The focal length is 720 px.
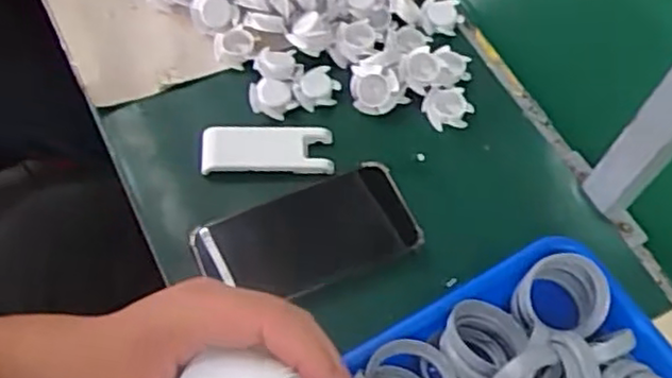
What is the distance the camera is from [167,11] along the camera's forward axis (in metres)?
0.668

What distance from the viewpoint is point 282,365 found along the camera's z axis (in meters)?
0.299

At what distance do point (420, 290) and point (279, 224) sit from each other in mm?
120

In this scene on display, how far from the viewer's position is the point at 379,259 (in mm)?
545

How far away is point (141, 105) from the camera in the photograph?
61.7 centimetres

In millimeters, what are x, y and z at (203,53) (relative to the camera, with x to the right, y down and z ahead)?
(-118, -121, 642)

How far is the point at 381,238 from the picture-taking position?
1.807 ft

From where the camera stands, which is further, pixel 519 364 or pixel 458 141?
pixel 458 141

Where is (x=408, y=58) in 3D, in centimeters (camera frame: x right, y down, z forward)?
(6.4, -11.4, 62.9)

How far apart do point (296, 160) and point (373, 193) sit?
0.226 ft

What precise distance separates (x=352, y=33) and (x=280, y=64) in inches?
2.81

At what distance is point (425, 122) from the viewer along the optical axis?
2.033 ft

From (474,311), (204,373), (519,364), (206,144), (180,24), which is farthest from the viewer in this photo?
(180,24)

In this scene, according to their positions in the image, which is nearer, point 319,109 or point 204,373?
point 204,373

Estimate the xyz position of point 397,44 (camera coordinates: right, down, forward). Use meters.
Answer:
(0.056, -0.132, 0.656)

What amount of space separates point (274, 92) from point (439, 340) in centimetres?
25.5

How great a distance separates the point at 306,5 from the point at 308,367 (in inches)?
16.41

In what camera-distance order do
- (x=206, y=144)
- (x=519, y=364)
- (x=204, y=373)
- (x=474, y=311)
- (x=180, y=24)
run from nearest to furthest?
(x=204, y=373) < (x=519, y=364) < (x=474, y=311) < (x=206, y=144) < (x=180, y=24)

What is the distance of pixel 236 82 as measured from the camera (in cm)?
63.0

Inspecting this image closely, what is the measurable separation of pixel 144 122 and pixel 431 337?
0.300 metres

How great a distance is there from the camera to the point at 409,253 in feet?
1.790

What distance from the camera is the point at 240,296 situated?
31.6cm

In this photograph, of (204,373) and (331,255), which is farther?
(331,255)
